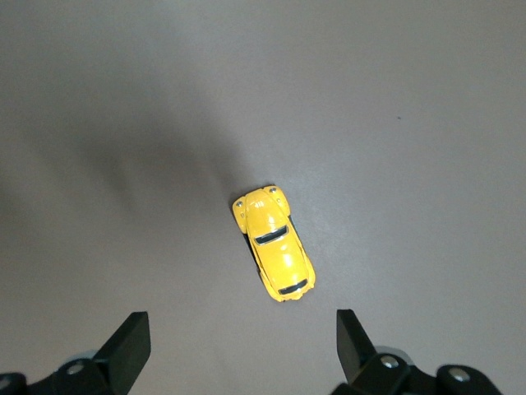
Query: I'd like the real length of the yellow beetle car, please.
Result: 4.1 inches
Query: Set the gripper width for the yellow beetle car: how wide is it?
Result: 1.6 inches
